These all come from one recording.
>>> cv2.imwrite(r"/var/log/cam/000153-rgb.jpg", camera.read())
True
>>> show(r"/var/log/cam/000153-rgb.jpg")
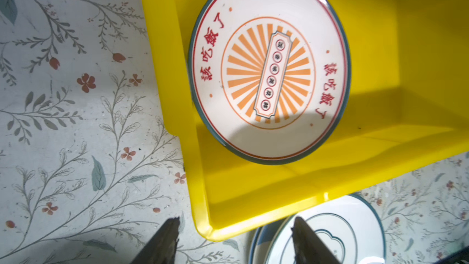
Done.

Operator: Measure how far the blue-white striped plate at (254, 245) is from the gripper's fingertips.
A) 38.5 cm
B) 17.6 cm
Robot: B
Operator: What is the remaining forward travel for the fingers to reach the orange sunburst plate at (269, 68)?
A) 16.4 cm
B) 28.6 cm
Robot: A
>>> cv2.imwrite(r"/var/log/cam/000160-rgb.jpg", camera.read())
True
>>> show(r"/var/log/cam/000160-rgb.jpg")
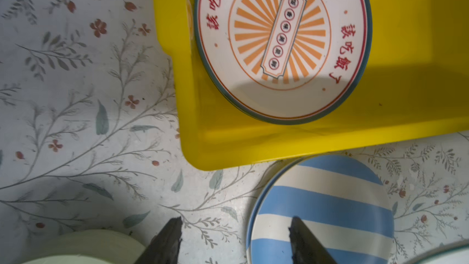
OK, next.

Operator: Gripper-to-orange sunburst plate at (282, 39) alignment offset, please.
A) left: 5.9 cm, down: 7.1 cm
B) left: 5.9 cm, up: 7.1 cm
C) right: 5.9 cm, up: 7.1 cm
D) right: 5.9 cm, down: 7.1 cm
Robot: C
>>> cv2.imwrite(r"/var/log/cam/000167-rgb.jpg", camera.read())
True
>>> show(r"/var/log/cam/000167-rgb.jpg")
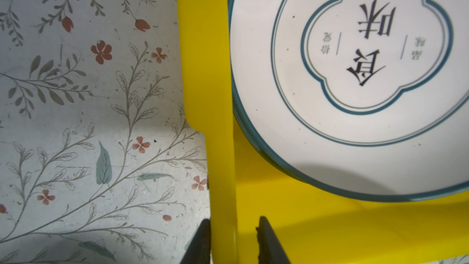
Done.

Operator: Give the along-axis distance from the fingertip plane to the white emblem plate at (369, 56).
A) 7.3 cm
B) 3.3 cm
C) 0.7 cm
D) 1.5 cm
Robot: A
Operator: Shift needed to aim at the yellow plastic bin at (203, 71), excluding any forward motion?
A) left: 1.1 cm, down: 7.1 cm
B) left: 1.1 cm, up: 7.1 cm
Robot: B
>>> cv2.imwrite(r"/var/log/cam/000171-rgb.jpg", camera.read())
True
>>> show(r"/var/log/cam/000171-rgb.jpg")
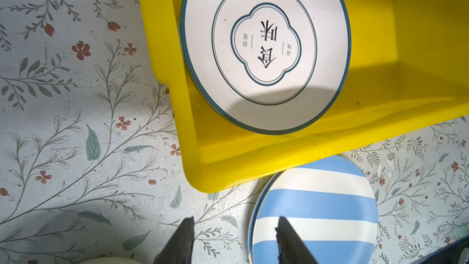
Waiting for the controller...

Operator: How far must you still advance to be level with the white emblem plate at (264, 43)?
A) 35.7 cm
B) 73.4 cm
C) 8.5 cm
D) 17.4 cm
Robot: D
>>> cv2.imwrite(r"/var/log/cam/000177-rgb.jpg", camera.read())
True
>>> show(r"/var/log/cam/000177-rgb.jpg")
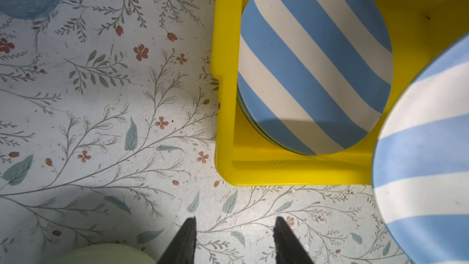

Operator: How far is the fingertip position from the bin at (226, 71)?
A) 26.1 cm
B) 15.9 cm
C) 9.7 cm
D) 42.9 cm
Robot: C
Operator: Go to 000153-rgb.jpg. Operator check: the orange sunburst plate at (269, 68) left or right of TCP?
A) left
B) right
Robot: B
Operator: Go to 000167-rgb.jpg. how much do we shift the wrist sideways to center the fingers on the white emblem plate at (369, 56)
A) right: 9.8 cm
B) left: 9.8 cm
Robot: A
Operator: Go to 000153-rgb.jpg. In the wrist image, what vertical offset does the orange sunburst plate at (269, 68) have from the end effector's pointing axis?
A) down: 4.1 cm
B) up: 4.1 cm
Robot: B
